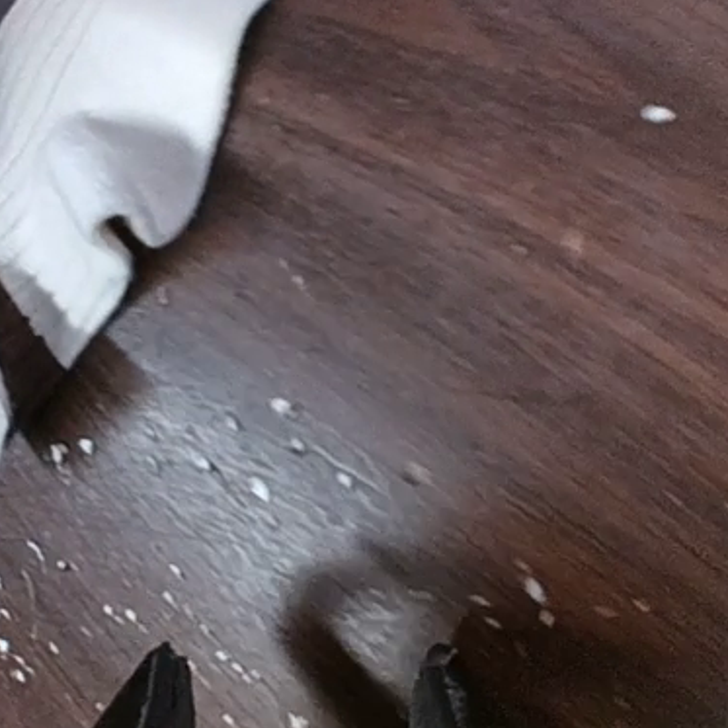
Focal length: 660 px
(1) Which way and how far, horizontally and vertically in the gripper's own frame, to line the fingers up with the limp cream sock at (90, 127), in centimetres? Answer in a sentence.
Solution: The in-plane displacement from the gripper axis to the limp cream sock at (90, 127) amounts to 4.3 cm to the left and 7.2 cm up.
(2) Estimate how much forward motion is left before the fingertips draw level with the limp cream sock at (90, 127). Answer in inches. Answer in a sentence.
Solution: Only counting the approach direction, the limp cream sock at (90, 127) is forward of the fingertip plane by 2.8 in.
